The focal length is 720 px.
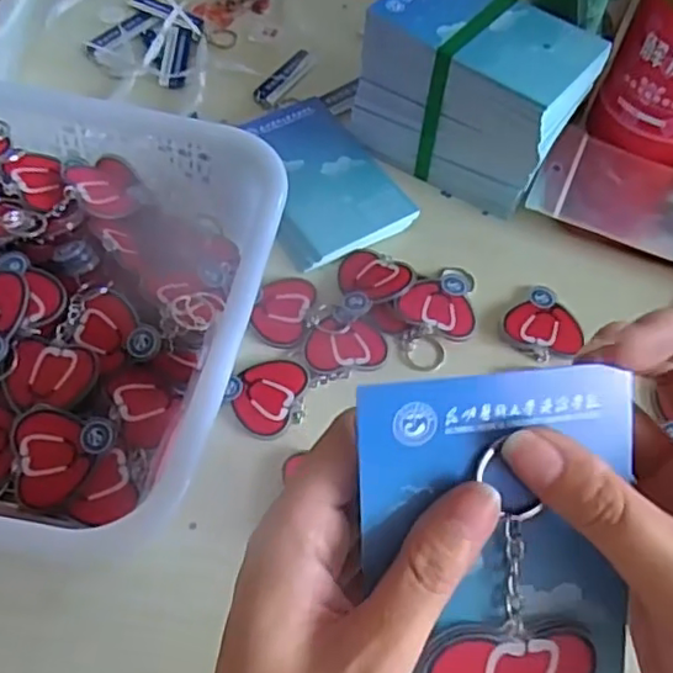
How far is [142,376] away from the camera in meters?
0.40

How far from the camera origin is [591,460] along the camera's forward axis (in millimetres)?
190

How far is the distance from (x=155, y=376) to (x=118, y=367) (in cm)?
2.0

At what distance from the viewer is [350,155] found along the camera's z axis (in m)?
0.53

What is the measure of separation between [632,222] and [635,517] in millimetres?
448

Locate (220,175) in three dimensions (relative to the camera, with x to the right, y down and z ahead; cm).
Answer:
(-7.4, -10.2, 45.4)

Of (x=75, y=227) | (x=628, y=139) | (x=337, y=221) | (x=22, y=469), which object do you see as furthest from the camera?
(x=628, y=139)

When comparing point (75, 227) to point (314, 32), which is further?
point (314, 32)

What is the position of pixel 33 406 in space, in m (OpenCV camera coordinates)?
(-0.161, 0.037, 0.384)

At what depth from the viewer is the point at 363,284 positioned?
1.554 ft

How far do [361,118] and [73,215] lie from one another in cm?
21.4

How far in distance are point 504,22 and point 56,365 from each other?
13.68 inches

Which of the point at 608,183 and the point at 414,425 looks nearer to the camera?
the point at 414,425

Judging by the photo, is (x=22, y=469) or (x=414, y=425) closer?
(x=414, y=425)

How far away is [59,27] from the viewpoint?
1.981ft

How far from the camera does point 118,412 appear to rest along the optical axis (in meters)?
0.39

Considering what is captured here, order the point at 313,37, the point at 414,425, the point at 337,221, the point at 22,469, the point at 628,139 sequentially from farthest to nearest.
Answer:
the point at 313,37 → the point at 628,139 → the point at 337,221 → the point at 22,469 → the point at 414,425

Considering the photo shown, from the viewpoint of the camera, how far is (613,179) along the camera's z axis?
1.861 ft

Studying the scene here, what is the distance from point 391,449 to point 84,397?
9.76 inches

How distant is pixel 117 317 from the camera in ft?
1.32

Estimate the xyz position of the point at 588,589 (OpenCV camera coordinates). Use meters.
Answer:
(0.075, 0.075, 0.213)

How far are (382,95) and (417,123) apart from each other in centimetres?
3.1

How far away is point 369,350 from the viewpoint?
448 millimetres
